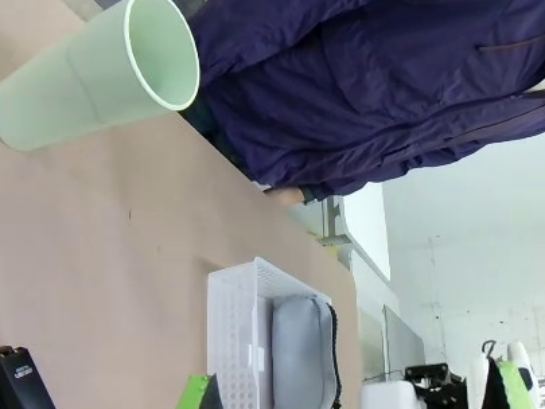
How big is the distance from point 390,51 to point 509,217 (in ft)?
10.452

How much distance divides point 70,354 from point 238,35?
0.426m

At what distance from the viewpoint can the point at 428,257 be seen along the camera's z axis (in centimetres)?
366.3

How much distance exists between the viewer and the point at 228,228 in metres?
0.685

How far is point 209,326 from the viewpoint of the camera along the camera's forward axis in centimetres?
58.8

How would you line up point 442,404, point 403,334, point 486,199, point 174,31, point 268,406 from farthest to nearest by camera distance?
1. point 486,199
2. point 403,334
3. point 268,406
4. point 442,404
5. point 174,31

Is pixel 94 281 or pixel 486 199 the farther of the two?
pixel 486 199

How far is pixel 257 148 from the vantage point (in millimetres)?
779

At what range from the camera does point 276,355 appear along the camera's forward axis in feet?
2.342

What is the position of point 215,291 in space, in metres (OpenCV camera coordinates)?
(-0.071, 0.107, 0.599)

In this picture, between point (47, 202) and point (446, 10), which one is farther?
point (446, 10)

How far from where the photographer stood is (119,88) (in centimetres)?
29.6

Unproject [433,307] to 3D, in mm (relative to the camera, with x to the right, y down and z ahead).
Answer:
(1210, 772, 3473)

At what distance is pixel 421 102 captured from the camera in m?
0.656

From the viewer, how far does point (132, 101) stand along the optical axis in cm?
30.4

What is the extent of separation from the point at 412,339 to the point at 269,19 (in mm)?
2124

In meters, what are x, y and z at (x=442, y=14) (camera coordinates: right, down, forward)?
(0.214, -0.250, 0.573)

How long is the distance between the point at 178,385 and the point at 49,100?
0.340 metres

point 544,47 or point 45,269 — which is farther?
point 544,47

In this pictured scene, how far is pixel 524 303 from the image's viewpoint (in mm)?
3168

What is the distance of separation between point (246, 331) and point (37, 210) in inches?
11.07

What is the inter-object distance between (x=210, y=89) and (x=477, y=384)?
55.2 centimetres

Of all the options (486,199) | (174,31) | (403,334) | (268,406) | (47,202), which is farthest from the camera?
(486,199)
